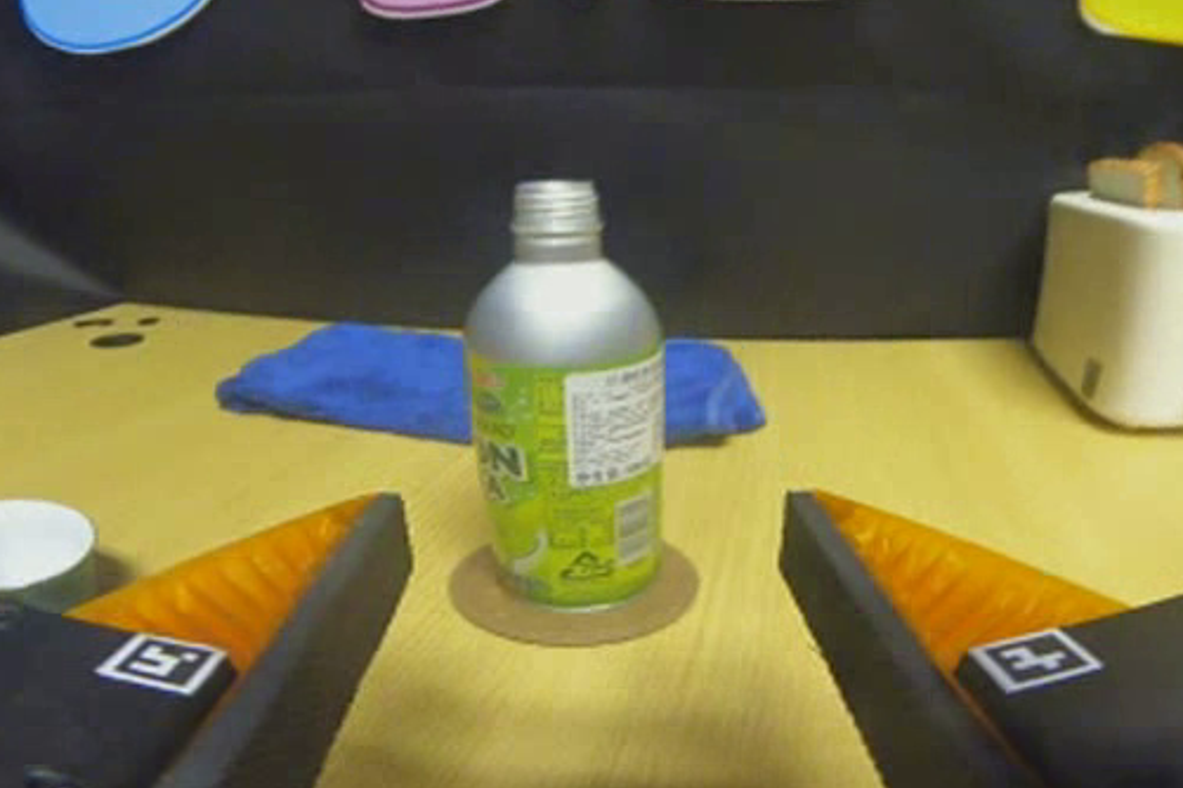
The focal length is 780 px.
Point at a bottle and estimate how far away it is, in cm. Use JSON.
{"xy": [563, 331], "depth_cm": 23.6}
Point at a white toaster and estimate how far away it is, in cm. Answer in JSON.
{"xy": [1172, 284], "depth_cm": 34.4}
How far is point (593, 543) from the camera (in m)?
0.257
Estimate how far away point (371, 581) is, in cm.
12.3
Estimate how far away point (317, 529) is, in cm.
13.1
